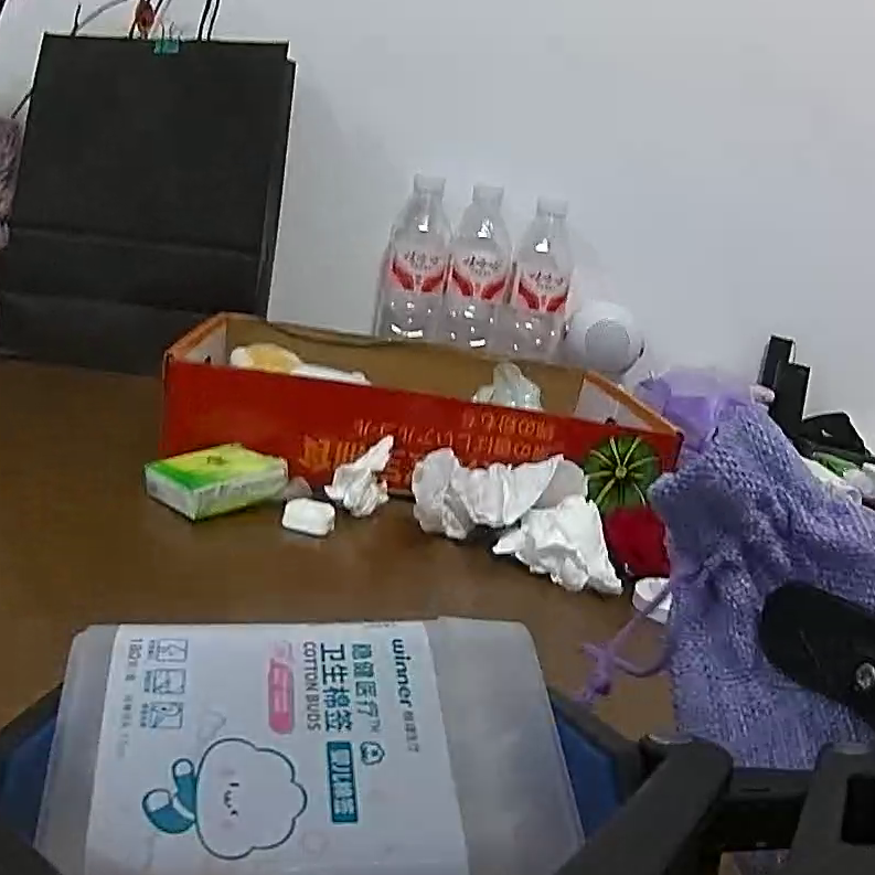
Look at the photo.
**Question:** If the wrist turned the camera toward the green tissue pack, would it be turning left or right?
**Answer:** left

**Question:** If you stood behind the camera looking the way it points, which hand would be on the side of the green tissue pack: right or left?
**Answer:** left

